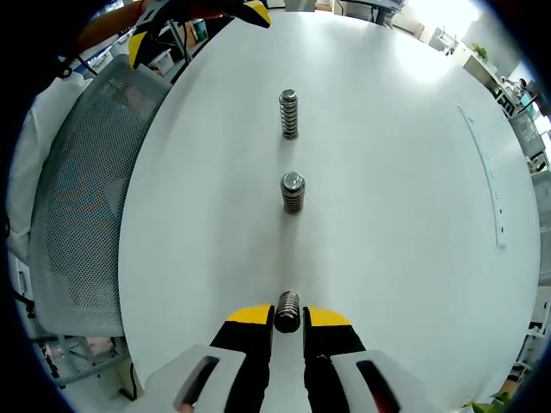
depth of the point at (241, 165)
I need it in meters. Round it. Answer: The camera is 0.17 m from the point at (241, 165).
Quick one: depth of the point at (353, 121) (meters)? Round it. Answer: 0.18 m.
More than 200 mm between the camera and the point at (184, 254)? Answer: No
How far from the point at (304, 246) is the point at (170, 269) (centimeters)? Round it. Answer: Roughly 14 cm in a straight line.
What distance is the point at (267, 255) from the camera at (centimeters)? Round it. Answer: It's 16 cm away.
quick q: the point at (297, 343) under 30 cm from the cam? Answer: Yes
